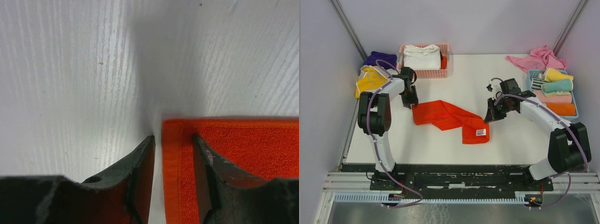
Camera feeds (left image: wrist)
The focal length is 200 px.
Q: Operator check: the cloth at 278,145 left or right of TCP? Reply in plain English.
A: Right for the cloth at 278,145.
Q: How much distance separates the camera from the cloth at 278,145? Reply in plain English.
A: I'd say 150 mm.
